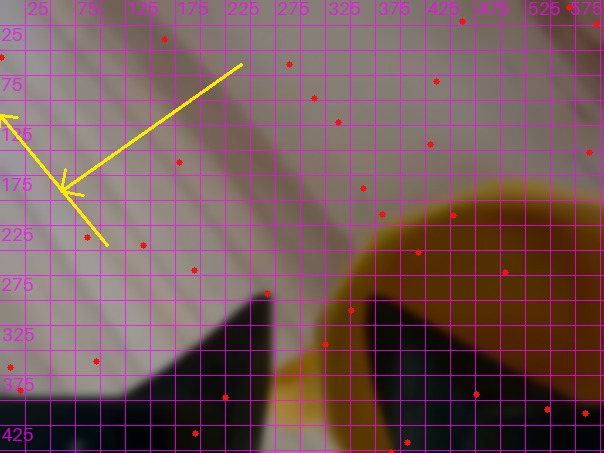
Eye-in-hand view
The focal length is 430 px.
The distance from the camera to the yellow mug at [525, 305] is 17.0 cm.
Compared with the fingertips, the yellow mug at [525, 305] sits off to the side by 8.4 cm to the right.
